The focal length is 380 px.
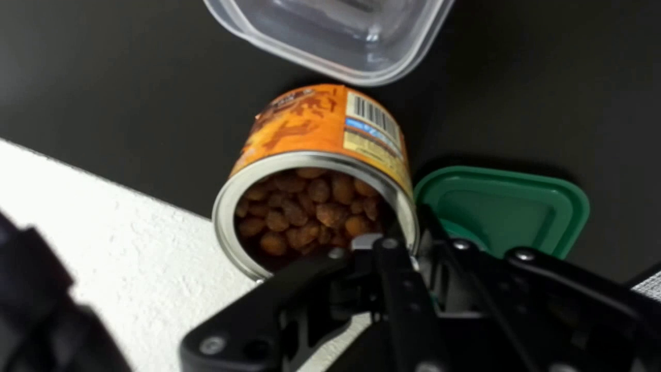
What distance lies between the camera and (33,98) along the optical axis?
0.237 metres

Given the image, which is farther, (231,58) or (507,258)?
(231,58)

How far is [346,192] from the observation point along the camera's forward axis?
16.7 centimetres

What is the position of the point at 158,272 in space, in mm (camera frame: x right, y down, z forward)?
(-144, 70, 313)

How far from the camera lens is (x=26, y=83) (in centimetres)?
23.2

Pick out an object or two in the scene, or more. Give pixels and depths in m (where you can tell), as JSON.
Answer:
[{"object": "green lids", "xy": [503, 206], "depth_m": 0.211}, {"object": "clear plastic container", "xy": [343, 72]}]

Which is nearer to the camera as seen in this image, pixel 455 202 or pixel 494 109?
pixel 494 109

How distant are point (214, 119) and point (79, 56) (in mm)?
81

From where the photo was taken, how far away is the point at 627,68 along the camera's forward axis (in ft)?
0.517

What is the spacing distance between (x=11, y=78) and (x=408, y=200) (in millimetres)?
252

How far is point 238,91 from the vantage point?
0.203 m

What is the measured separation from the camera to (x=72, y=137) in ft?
0.824

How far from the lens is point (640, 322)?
9.3 centimetres

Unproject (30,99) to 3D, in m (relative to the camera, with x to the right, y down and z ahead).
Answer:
(-0.190, -0.056, 0.239)

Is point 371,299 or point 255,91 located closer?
point 371,299

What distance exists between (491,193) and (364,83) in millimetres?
99

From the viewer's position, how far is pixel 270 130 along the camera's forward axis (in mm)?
156

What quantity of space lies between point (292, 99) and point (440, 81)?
2.74 inches
